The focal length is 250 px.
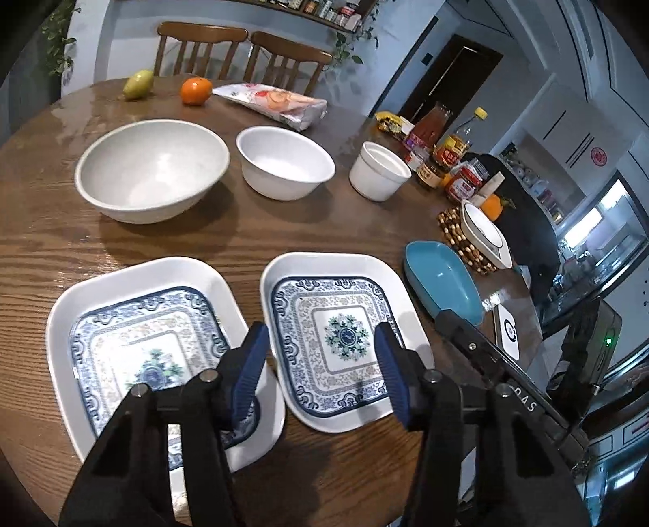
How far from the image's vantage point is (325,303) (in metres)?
0.212

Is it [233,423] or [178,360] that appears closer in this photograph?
[233,423]

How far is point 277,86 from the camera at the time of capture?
102.2 cm

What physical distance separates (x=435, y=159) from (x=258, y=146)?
38.6 cm

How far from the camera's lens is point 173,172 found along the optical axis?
0.206 m

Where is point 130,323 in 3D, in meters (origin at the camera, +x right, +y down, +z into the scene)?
(-0.134, 0.040, 0.129)

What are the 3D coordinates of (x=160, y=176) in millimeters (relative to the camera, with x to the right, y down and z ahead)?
(-168, -90, 201)

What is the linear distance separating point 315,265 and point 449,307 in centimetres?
19.2

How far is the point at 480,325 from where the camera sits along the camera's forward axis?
30.7 cm

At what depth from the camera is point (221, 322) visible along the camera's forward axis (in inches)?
6.38

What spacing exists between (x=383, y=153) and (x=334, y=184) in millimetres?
106

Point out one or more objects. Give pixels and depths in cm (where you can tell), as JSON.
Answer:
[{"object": "smaller white bowl", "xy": [284, 162], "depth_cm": 30.1}, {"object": "pear", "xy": [138, 83]}, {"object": "snack bag", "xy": [276, 101], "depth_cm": 36.1}, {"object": "large white bowl", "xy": [150, 166], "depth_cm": 19.3}, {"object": "white pot", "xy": [377, 170], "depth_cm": 31.4}]

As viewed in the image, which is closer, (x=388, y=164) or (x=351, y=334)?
(x=351, y=334)

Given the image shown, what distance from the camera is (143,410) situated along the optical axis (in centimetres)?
5.3

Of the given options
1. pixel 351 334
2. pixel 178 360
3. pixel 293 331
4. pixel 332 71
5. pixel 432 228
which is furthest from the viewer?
pixel 332 71

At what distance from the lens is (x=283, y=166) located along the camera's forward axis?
0.991ft

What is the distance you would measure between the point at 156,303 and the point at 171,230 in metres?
0.072

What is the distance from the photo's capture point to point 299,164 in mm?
299
